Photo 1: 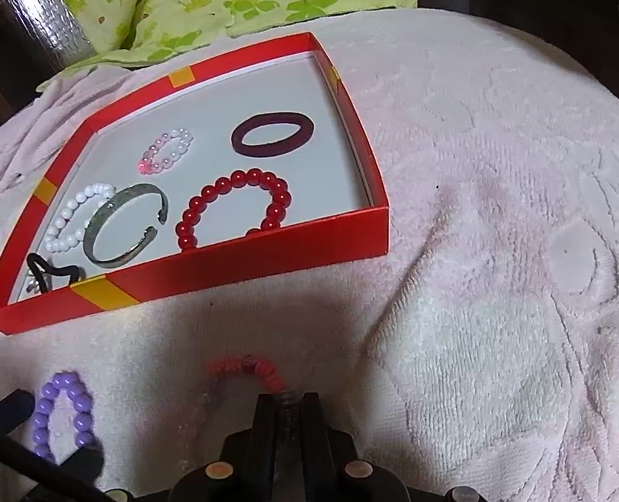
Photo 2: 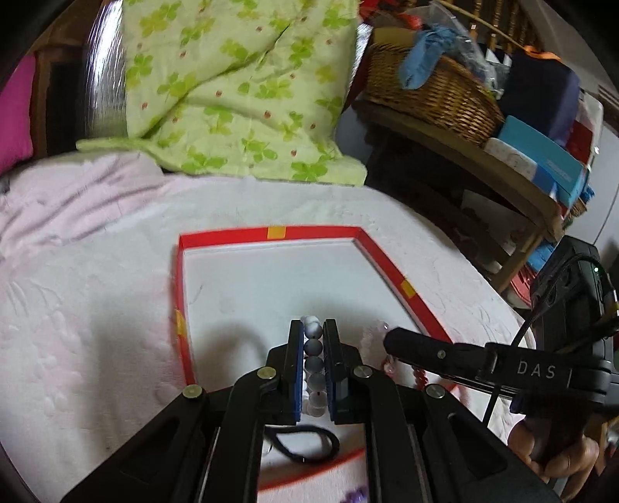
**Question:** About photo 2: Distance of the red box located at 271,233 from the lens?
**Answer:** 0.304 meters.

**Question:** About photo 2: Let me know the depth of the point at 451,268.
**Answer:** 0.425 meters.

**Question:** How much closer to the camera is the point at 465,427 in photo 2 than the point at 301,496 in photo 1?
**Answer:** 0.048 meters.

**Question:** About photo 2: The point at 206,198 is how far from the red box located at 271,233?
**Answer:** 0.177 meters.

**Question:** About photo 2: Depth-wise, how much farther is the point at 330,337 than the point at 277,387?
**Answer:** 0.029 meters.

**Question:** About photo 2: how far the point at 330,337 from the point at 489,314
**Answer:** 0.413 meters.

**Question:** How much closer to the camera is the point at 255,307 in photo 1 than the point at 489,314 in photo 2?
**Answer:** 0.200 meters.

